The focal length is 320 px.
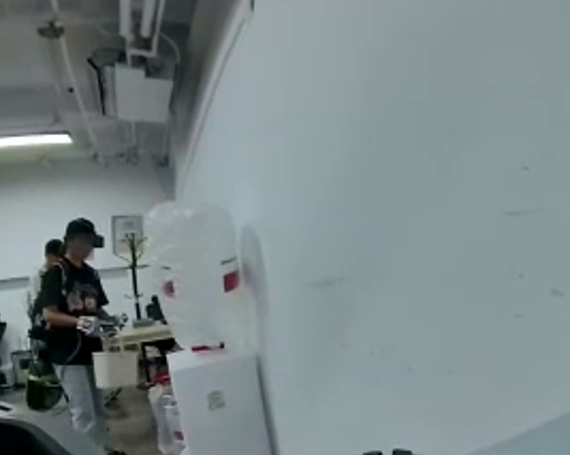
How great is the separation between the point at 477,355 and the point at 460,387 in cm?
5.0

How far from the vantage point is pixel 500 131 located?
0.271 metres

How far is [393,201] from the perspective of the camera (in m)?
0.423

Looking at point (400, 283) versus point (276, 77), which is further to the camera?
point (276, 77)

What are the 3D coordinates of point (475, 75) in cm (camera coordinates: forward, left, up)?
(30.1, -19.2, 17.6)

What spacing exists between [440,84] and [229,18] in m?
1.567

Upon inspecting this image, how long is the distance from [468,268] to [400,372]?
0.194m

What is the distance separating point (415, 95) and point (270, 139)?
1.839 ft

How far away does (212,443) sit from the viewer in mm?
979

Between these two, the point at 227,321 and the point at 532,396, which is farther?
the point at 227,321

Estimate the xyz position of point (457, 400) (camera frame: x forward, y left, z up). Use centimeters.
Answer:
(29.5, -19.1, -19.9)

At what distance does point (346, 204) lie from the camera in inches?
21.22

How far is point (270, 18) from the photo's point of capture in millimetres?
992

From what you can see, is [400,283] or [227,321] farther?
[227,321]

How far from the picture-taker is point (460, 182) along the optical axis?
1.042ft

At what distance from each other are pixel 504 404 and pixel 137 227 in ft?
15.365

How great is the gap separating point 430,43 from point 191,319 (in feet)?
3.053

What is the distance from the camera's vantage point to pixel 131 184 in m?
4.555

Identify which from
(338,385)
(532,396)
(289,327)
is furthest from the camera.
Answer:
(289,327)

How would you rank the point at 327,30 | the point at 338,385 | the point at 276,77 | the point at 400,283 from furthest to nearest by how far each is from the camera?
the point at 276,77
the point at 327,30
the point at 338,385
the point at 400,283

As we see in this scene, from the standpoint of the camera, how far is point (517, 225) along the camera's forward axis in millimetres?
248

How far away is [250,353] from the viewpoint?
3.435 feet

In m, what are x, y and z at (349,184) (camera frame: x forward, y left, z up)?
(0.532, -0.103, 0.072)
